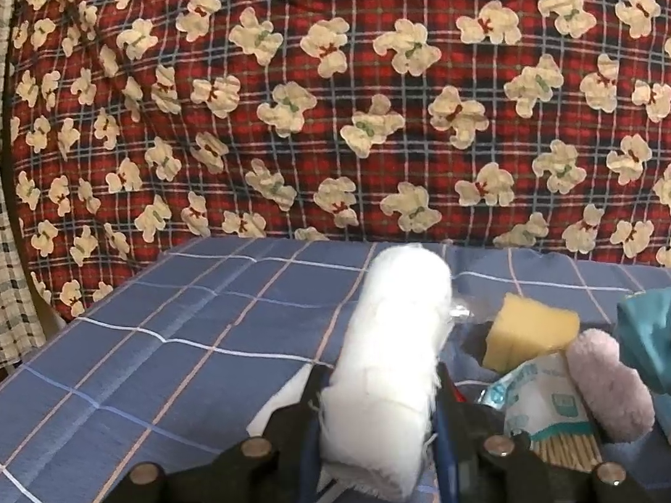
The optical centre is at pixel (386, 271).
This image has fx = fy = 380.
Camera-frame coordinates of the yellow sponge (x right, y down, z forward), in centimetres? (10.4, 3.5, 24.6)
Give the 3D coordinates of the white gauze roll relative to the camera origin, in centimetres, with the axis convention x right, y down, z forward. (0.0, 3.0, 8.9)
